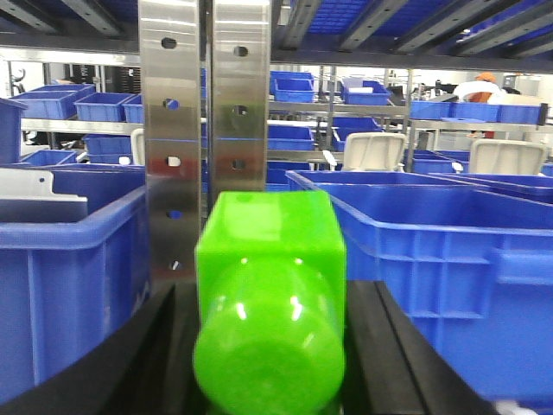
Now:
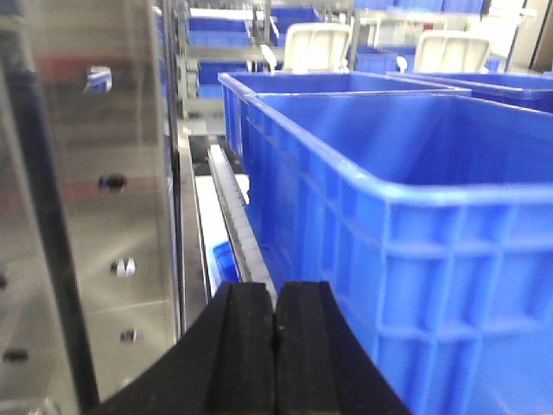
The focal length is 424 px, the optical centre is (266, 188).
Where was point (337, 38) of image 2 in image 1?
[392, 144]
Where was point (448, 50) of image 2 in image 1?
[502, 155]
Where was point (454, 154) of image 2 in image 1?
hidden
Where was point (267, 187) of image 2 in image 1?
hidden
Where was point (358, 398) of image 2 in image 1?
on the gripper
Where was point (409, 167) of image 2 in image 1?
hidden
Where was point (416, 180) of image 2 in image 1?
hidden
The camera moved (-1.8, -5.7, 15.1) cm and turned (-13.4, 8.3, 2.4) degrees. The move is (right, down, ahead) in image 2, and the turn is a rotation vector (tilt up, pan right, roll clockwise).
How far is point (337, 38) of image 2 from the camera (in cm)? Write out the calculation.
Match in image 1: (392, 144)
Lens distortion: small
With the camera's turn undone = (392, 144) rotated by (13.4, -8.3, -2.4) degrees = (328, 38)
Disparity in x = 328 - 337 = -9 px, too small to triangulate
Estimated depth ≈ 205.7 cm
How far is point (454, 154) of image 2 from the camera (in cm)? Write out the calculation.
Match in image 1: hidden, so can't triangulate
Estimated depth ≈ 59.1 cm
